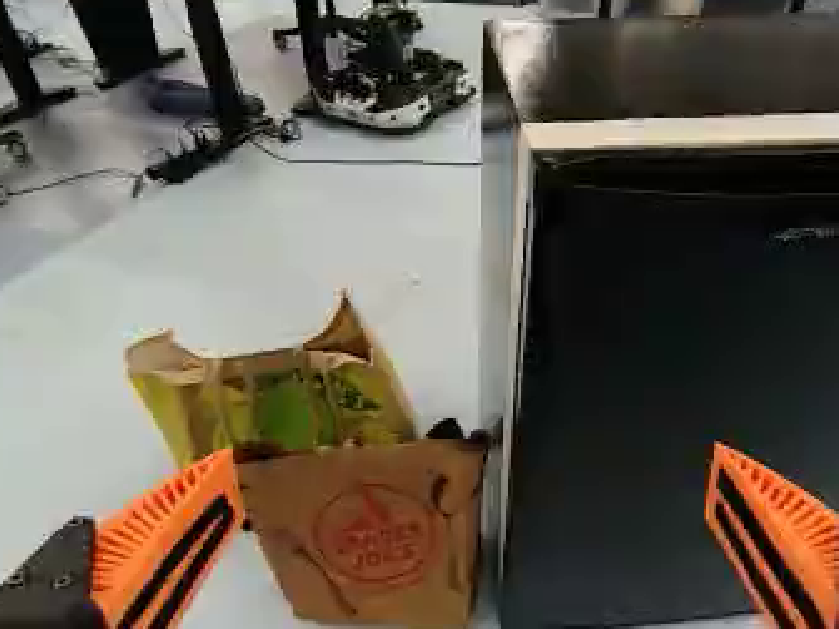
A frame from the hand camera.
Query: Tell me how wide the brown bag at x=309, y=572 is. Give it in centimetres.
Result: 32.1 cm
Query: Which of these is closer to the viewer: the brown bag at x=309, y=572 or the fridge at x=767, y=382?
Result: The fridge
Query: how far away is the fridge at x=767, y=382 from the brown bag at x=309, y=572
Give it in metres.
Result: 0.689 m
